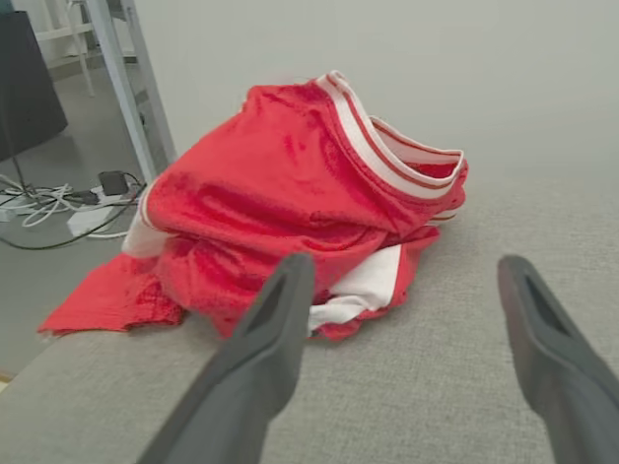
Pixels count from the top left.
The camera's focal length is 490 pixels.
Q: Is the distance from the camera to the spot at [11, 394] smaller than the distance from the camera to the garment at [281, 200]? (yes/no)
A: No
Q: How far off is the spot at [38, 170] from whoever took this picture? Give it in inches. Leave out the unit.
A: 71.4
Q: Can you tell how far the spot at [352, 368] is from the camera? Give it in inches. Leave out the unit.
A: 10.4
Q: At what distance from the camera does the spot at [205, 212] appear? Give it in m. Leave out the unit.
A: 0.291
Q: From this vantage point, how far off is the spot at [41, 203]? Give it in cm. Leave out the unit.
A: 160.0
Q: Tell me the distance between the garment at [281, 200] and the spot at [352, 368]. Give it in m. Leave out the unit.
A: 0.099
